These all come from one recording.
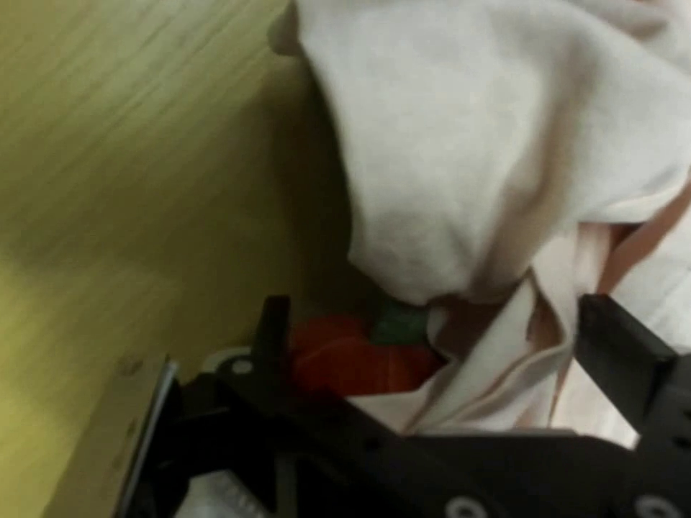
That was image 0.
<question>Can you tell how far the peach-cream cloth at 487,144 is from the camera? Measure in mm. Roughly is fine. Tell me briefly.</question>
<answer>It's roughly 138 millimetres from the lens.</answer>
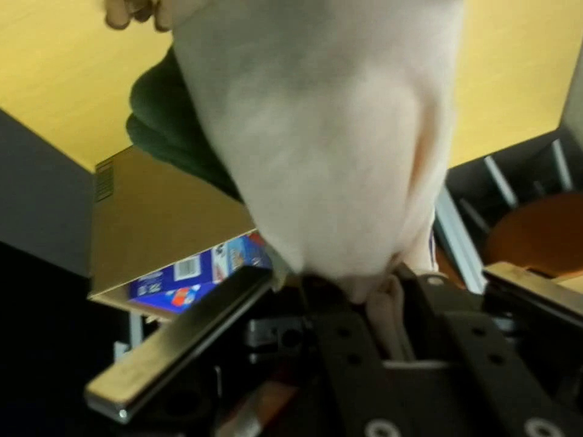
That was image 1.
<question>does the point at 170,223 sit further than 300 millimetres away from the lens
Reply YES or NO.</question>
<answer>YES.</answer>
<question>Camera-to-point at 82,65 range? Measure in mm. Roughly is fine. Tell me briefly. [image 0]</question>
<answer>It's 159 millimetres away.</answer>
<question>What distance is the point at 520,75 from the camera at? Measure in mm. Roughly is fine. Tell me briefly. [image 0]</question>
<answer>Depth: 136 millimetres.</answer>
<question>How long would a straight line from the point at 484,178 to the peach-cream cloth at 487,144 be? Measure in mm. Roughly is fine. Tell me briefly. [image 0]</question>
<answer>My estimate is 9 millimetres.</answer>
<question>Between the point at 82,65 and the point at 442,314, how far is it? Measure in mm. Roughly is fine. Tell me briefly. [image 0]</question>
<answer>It comes to 131 millimetres.</answer>
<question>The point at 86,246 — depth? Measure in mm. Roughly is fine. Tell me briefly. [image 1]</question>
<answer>It's roughly 2482 millimetres from the lens.</answer>
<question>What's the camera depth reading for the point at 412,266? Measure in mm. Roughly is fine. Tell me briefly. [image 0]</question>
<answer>Its depth is about 143 millimetres.</answer>
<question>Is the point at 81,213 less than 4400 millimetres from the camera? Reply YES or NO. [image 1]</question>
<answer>YES.</answer>
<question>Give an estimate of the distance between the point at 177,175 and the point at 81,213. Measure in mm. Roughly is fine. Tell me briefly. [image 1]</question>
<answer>I'd say 1753 millimetres.</answer>
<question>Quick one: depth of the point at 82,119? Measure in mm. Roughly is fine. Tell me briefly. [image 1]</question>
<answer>About 714 millimetres from the camera.</answer>
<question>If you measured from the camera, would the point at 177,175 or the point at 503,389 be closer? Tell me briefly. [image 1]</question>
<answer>The point at 503,389 is the nearer one.</answer>
